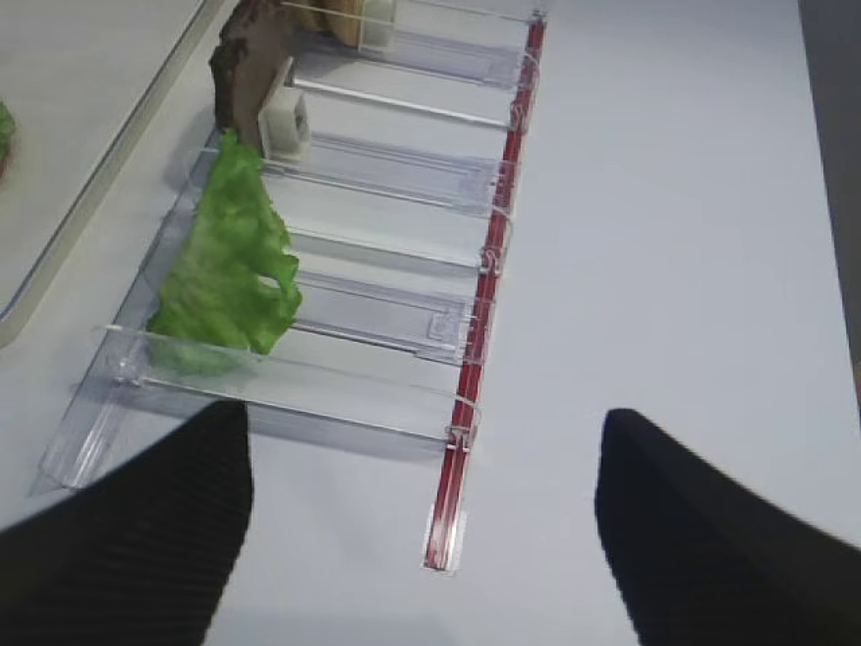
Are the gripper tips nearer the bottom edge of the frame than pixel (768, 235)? Yes.
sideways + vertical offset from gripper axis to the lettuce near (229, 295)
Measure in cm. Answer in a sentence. Go 9.2 cm left and 3.9 cm down.
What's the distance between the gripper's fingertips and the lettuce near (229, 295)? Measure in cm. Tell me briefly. Roughly 20.2 cm.
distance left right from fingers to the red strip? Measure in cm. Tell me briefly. For the red strip: 0.7 cm right.
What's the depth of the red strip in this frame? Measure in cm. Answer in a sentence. Its depth is about 30.3 cm.
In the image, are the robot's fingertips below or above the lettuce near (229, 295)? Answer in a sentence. The robot's fingertips appear below the lettuce near (229, 295) in the image.
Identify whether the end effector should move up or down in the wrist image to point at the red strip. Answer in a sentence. Camera frame says down.
